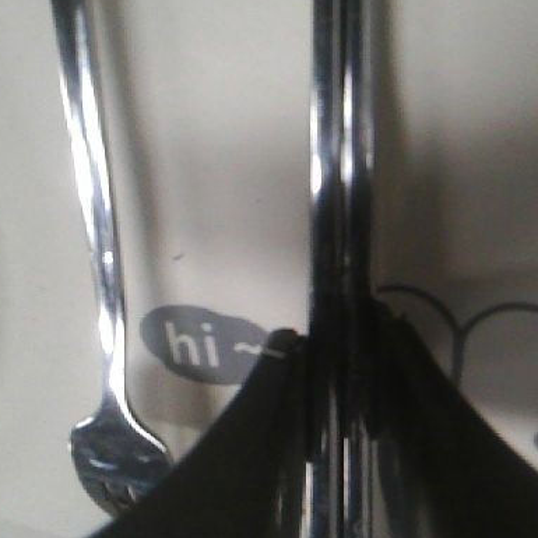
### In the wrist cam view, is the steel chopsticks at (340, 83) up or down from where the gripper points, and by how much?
Up: 4.7 centimetres

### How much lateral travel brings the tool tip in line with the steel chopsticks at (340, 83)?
Left: 0.2 centimetres

